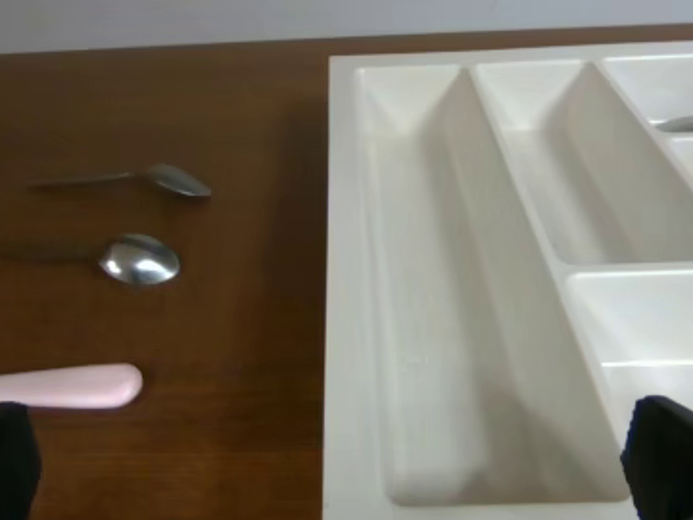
Still short of the spoon at x=139, y=261 after the jaws advance 370 millimeters straight ahead? Yes or no?
Answer: No.
The spoon at x=139, y=261 — left of the gripper or not? Yes or no?
Answer: Yes.
